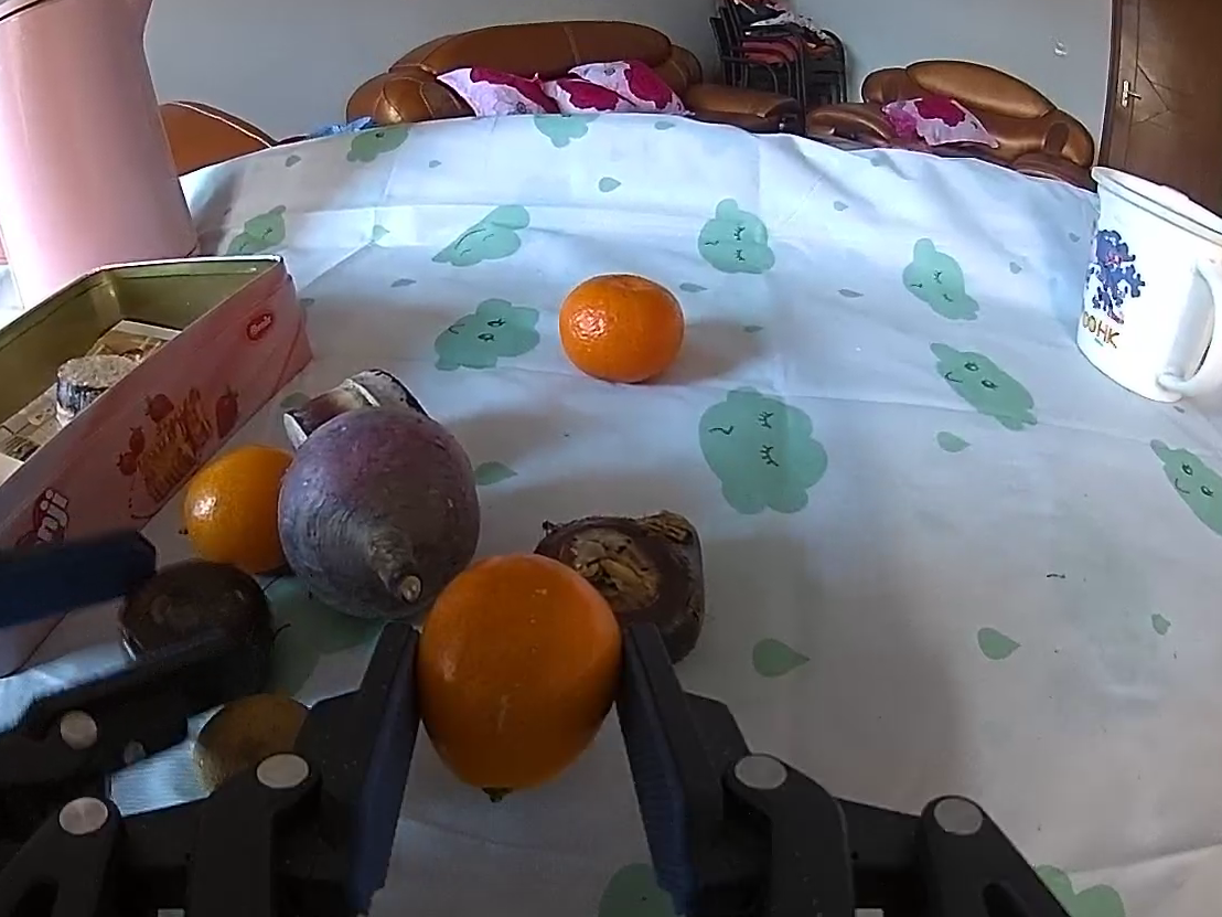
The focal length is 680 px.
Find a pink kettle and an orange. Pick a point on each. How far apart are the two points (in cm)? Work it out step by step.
Pink kettle: pixel (50, 73), depth ≈ 28.1 cm
Orange: pixel (521, 646), depth ≈ 10.3 cm
Offset in the image plane ≈ 38.3 cm
Depth offset = 28.1 − 10.3 = 17.8 cm
Straight-line distance = √(offset in the image plane² + depth offset²) = √(38.3² + 17.8²) = 42.2 cm
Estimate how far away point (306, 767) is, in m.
0.08
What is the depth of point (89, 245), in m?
0.35
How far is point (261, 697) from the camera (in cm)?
12.8
